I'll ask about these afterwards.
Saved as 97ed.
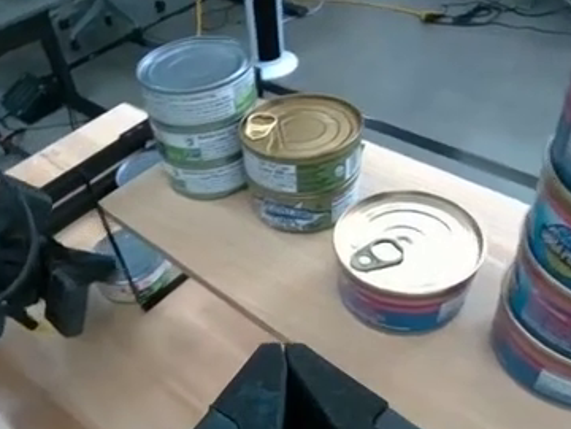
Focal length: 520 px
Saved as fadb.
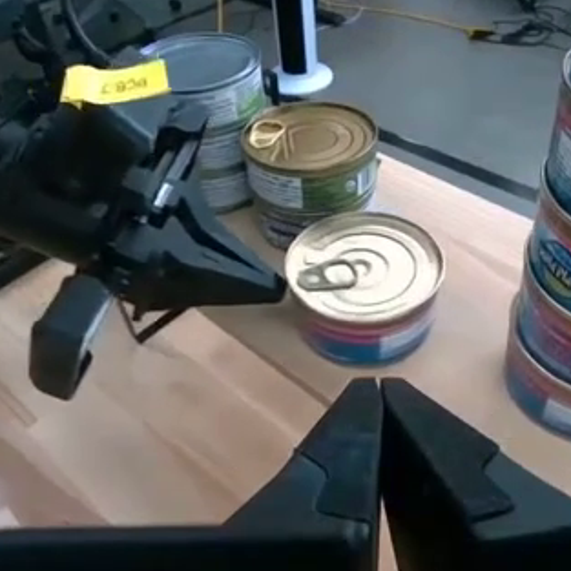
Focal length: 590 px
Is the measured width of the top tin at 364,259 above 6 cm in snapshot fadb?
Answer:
Yes
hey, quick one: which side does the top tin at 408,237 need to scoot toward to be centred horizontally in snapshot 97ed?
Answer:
left
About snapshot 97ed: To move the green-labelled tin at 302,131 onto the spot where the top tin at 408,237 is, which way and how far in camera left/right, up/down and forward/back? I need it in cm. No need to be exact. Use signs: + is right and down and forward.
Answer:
[+6, +8, -4]
